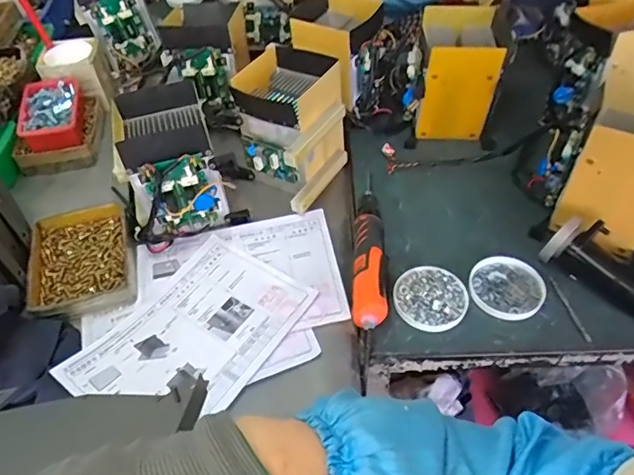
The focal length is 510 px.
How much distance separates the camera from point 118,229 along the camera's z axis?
31.88 inches

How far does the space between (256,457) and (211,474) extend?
2.2 centimetres

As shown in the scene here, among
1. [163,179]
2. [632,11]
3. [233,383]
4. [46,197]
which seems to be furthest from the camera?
[632,11]

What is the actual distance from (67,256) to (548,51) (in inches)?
45.34

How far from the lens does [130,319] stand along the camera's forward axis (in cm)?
71.5

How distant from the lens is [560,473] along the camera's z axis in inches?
11.01

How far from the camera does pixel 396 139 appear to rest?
37.98 inches

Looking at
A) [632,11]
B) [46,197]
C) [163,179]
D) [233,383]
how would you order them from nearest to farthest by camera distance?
[233,383] → [163,179] → [46,197] → [632,11]

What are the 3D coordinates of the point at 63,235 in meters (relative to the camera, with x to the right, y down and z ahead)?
(-0.408, -0.003, 0.813)

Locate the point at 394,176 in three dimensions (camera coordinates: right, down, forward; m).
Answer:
(0.139, -0.110, 0.908)

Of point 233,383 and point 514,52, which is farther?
point 514,52

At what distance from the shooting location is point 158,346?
68.0 cm

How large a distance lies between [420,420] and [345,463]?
0.051 meters

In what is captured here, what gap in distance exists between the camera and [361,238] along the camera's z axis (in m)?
0.763

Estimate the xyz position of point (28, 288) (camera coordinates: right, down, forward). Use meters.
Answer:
(-0.412, 0.073, 0.722)

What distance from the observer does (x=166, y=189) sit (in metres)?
0.732

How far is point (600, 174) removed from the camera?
0.705 metres

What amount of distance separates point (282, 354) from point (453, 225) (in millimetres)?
370

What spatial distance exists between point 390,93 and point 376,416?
84.0cm

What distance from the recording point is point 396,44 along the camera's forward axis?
97.3 centimetres

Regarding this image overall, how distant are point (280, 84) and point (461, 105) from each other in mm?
339

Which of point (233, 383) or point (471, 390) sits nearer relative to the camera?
point (233, 383)

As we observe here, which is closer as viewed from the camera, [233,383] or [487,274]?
[233,383]
